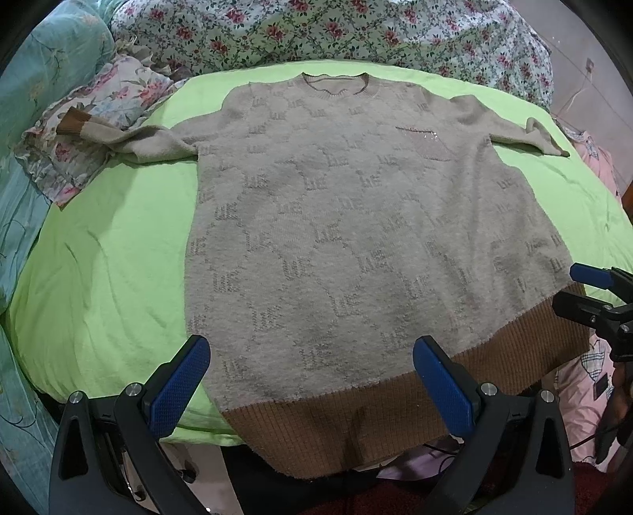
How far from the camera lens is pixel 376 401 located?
168 mm

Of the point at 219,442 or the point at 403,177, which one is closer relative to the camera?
the point at 219,442

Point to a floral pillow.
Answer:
(126,92)

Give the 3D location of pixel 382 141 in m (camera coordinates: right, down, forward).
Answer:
(0.098, -0.177, 0.304)

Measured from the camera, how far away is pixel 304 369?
180mm

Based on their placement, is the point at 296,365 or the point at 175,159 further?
the point at 175,159

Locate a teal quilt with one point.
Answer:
(40, 79)

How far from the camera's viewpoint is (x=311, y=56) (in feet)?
1.469

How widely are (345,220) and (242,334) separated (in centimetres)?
14.4

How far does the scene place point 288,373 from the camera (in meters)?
0.178

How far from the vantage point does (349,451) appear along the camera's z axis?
0.152 m

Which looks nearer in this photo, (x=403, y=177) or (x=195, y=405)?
(x=195, y=405)

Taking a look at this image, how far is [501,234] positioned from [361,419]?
0.835ft

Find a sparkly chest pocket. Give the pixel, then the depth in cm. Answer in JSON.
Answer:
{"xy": [429, 144], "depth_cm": 30.3}

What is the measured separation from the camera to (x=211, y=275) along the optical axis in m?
0.217

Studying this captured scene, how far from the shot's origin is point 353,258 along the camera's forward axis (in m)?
0.222

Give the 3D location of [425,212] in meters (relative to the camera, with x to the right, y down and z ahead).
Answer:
(0.125, -0.060, 0.247)

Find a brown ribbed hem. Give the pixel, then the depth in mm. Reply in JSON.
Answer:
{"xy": [395, 400], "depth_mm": 166}

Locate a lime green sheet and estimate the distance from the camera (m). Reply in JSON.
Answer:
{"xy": [110, 253], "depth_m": 0.236}

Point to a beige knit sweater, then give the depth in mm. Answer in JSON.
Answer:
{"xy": [336, 221], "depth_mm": 239}

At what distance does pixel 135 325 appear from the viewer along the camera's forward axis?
19.7 centimetres

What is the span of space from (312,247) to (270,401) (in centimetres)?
13.9

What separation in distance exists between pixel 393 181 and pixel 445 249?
0.101 meters
